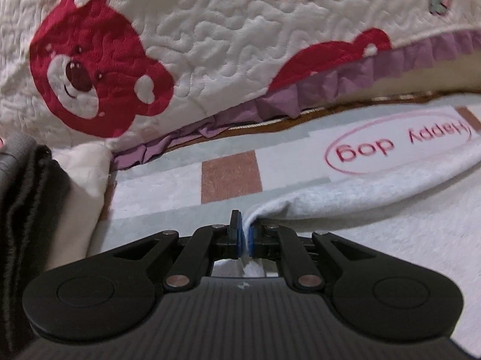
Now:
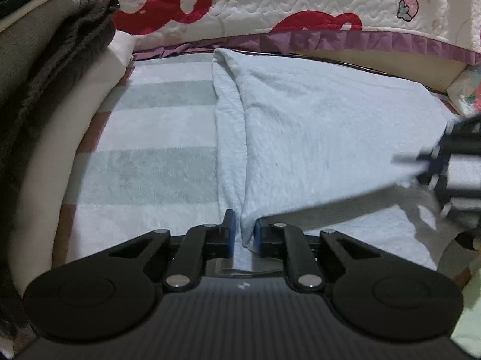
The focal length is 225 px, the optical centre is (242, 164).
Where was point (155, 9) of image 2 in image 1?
[113, 108]
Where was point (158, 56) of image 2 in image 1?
[138, 163]
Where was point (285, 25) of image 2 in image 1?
[285, 76]
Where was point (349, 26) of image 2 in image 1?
[374, 48]
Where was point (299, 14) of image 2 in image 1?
[299, 55]
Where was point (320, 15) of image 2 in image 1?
[330, 46]
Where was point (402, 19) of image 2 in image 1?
[436, 14]
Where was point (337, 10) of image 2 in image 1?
[352, 30]
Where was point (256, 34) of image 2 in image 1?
[249, 101]
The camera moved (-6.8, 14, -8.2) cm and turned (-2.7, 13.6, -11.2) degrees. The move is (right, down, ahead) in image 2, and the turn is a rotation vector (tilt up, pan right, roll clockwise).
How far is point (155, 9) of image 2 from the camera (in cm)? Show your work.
Same point in image 1: (113, 108)
Lens distortion: too large to triangulate
Depth ≈ 30.0 cm
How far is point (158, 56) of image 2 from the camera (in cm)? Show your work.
Same point in image 1: (138, 163)
Lens distortion: too large to triangulate
Depth ≈ 35.2 cm
